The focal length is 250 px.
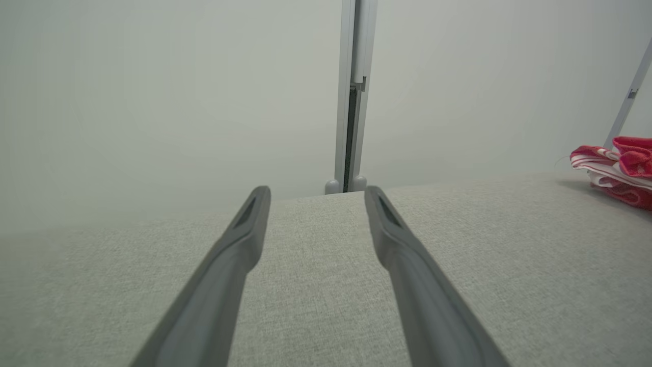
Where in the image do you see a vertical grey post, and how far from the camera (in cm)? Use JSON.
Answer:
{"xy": [351, 97], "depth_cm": 62.1}

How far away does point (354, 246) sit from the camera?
9.72 inches

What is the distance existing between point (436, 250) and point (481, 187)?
0.653 ft

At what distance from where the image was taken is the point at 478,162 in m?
0.786

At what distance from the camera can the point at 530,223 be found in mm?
284

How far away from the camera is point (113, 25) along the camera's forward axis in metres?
0.430

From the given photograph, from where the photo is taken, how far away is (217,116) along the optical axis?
0.540 metres

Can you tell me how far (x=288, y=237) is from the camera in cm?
26.2

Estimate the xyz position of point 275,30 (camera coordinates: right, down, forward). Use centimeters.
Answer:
(-9.8, -29.6, 49.8)

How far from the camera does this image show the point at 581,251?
23.6 centimetres

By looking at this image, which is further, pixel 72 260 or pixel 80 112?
pixel 80 112

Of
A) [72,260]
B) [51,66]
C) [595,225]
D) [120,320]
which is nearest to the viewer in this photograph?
[120,320]

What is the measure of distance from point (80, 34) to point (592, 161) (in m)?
0.883

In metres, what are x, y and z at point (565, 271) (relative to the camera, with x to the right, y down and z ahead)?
(0.215, 0.085, 0.212)

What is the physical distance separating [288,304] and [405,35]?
611 millimetres

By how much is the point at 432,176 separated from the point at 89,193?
88.8 cm

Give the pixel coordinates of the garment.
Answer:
[616,171]

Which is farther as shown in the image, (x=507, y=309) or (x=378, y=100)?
(x=378, y=100)

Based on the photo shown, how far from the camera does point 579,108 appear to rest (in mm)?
786
